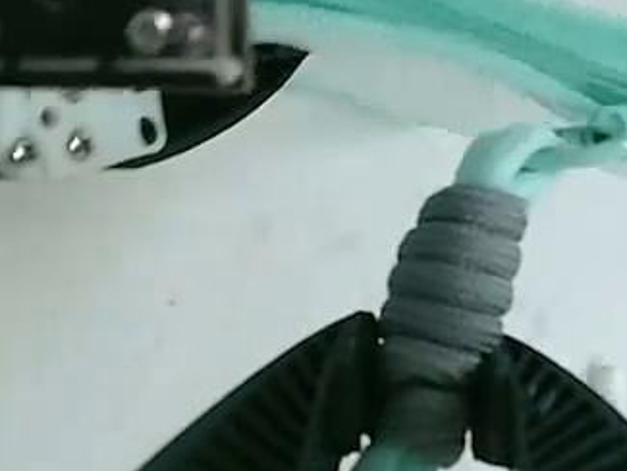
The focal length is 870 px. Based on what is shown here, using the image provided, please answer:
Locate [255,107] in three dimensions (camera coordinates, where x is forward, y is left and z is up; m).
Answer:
(0.339, 0.022, 0.049)

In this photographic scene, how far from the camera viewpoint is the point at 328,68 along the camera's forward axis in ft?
1.151

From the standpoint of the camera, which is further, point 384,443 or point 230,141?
point 230,141

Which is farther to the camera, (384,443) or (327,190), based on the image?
(327,190)

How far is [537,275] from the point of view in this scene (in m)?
0.373

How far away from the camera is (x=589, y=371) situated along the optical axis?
0.372m

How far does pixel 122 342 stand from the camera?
1.033 ft

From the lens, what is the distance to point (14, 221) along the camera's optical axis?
0.312 m

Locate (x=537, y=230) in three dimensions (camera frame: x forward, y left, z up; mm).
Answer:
(377, -99, 2)

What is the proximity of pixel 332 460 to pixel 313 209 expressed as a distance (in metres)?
0.231

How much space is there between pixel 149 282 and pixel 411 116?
127mm

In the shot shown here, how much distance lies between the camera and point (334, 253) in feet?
1.132

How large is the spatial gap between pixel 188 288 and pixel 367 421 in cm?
20.0

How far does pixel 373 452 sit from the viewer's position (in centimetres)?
13.5

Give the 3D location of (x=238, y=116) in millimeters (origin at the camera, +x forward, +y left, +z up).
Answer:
(332, 28, 44)

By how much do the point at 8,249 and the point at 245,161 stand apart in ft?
0.286

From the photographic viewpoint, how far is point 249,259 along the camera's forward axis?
334 mm

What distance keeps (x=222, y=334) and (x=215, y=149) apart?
0.070 metres

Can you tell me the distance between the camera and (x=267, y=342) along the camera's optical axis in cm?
33.1

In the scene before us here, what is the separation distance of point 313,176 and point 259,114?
32 mm

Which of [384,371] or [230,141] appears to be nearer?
[384,371]
